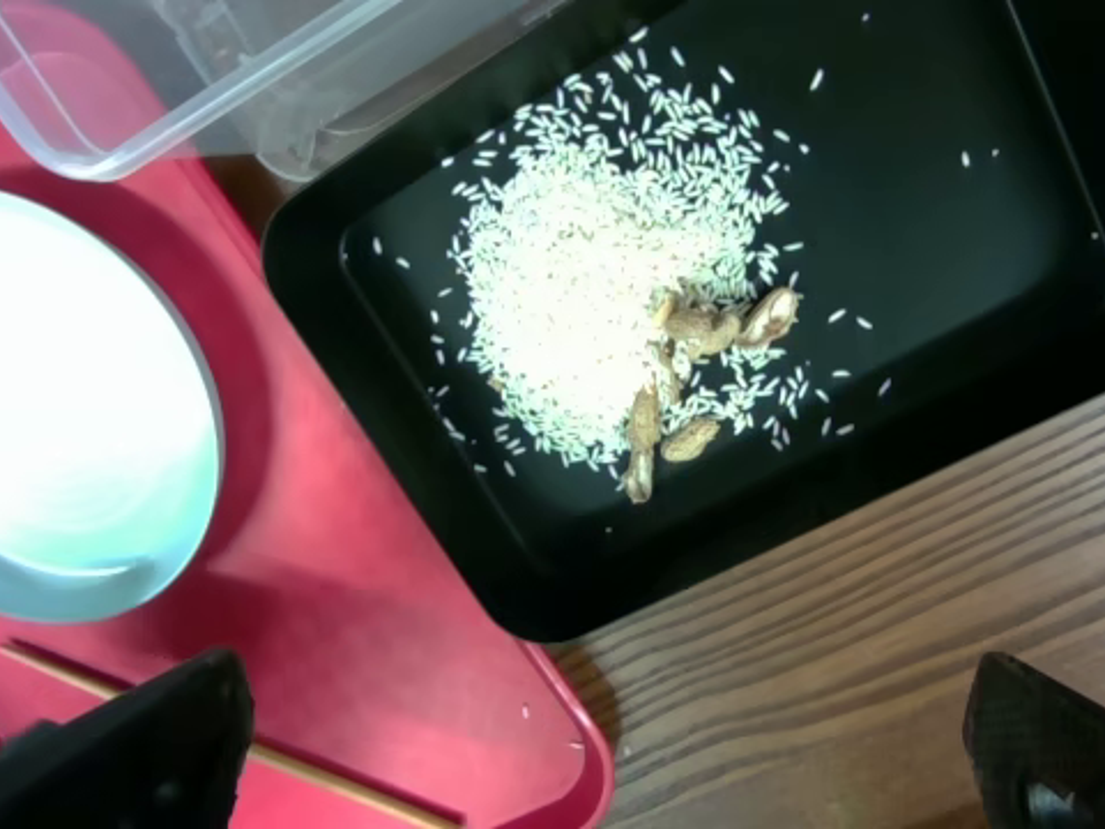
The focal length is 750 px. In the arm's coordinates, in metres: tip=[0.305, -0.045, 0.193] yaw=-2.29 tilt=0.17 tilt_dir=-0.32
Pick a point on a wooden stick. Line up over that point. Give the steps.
Wooden stick: at (279, 761)
Going straight down, the gripper lands at: (645, 366)
Error right in the picture: about -0.176 m
Error up in the picture: about -0.202 m
Picture right, in the arm's axes = (cos(yaw), sin(yaw)) = (cos(-2.29), sin(-2.29)) = (-0.659, -0.752)
Picture up, in the arm's axes = (-sin(yaw), cos(yaw)) = (0.752, -0.659)
Move = error right * picture right + error up * picture up = -0.176 * (-0.659, -0.752) + (-0.202) * (0.752, -0.659) = (-0.036, 0.265) m
New position = tip + move = (0.305, -0.045) + (-0.036, 0.265) = (0.269, 0.220) m
Distance to move = sqrt((-0.036)^2 + 0.265^2) = 0.267 m
Lined up already (within 0.02 m)? 0.267 >= 0.02, so no
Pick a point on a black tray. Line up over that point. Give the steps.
Black tray: at (1025, 263)
Going straight down, the gripper lands at: (645, 366)
Error right in the picture: about 0.134 m
Error up in the picture: about 0.039 m
Picture right, in the arm's axes = (cos(yaw), sin(yaw)) = (cos(-2.29), sin(-2.29)) = (-0.659, -0.752)
Picture up, in the arm's axes = (-sin(yaw), cos(yaw)) = (0.752, -0.659)
Move = error right * picture right + error up * picture up = 0.134 * (-0.659, -0.752) + 0.039 * (0.752, -0.659) = (-0.059, -0.126) m
New position = tip + move = (0.305, -0.045) + (-0.059, -0.126) = (0.246, -0.171) m
Distance to move = sqrt((-0.059)^2 + (-0.126)^2) = 0.139 m
Lined up already (within 0.02 m)? 0.139 >= 0.02, so no
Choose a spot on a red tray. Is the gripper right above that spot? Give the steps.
Red tray: at (413, 701)
Going straight down, the gripper lands at: (645, 366)
Error right in the picture: about -0.107 m
Error up in the picture: about -0.164 m
Picture right, in the arm's axes = (cos(yaw), sin(yaw)) = (cos(-2.29), sin(-2.29)) = (-0.659, -0.752)
Picture up, in the arm's axes = (-sin(yaw), cos(yaw)) = (0.752, -0.659)
Move = error right * picture right + error up * picture up = -0.107 * (-0.659, -0.752) + (-0.164) * (0.752, -0.659) = (-0.053, 0.189) m
New position = tip + move = (0.305, -0.045) + (-0.053, 0.189) = (0.252, 0.144) m
Distance to move = sqrt((-0.053)^2 + 0.189^2) = 0.196 m
Lined up (within 0.02 m)? 0.196 >= 0.02, so no
